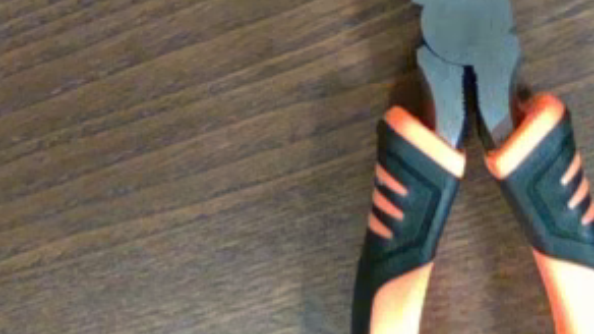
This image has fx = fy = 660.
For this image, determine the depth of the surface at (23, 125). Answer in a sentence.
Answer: It's roughly 149 mm from the lens.
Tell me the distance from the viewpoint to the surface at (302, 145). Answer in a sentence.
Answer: The surface at (302, 145) sits about 140 mm away.
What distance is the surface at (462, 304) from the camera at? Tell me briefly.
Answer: About 140 mm.
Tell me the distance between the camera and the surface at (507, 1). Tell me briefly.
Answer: 117 mm, roughly.
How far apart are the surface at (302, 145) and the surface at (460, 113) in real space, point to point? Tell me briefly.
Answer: Estimated: 36 mm.
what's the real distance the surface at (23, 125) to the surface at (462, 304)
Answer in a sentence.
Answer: It comes to 104 mm.
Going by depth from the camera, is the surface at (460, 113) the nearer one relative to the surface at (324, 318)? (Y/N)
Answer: Y
